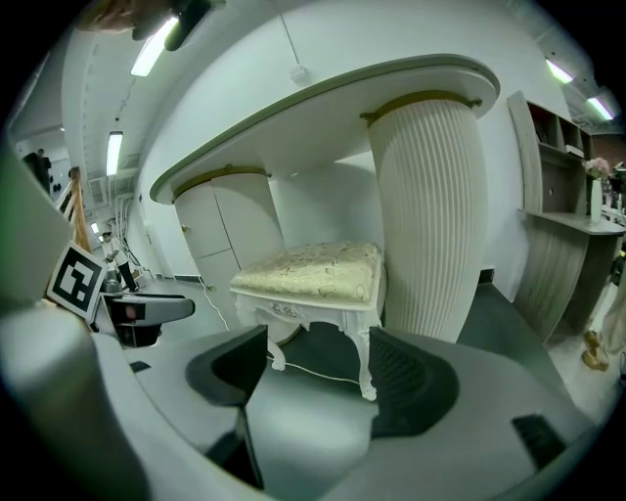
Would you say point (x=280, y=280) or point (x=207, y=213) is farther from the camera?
point (x=207, y=213)
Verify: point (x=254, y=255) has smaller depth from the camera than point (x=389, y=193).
nope
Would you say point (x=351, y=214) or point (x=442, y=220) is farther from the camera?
point (x=351, y=214)
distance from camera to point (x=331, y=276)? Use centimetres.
about 24.4 centimetres
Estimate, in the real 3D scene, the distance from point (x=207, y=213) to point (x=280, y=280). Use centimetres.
about 33.4 centimetres
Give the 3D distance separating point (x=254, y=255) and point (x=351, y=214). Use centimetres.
about 51.7 centimetres
